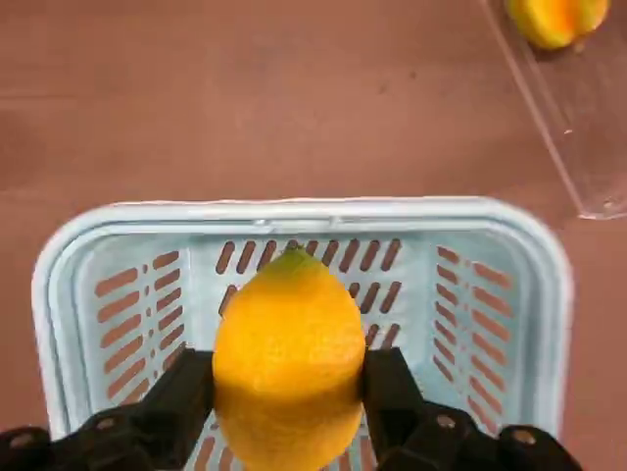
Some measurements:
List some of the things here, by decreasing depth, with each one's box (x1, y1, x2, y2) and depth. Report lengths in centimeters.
- clear plastic tray: [481, 0, 627, 219]; 37.4 cm
- light blue plastic basket: [32, 197, 572, 438]; 30.4 cm

